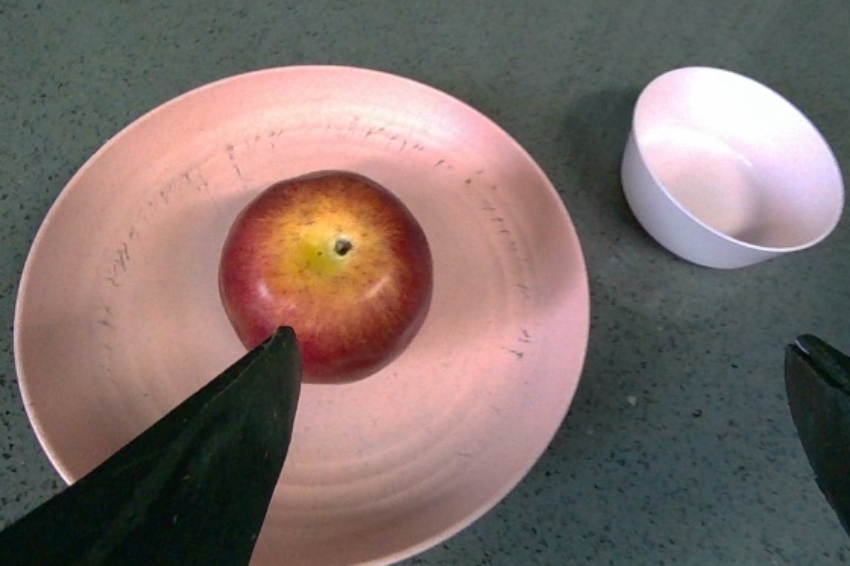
Relative to the hand, does the bowl at pixel <730, 178> fall on the left or right?
right
Give the end-effector-frame move to the plate at pixel <402, 452>, all three parts. I need it in millimeters. A rough figure will do. Number only. Use signs: + is right and up and forward.
(-41, -127, 84)
Left or right of the claw is the apple at pixel <325, 258>?
left
What distance along the pointing axis separates the jaws from the bowl at pixel <730, 178> in millimeters? A rough figure will do. Number only.
247
Determine the axial distance between the fingertips and the apple at pixel <325, 258>. I need it in millimeters. A rough figure will do. Number only.
90
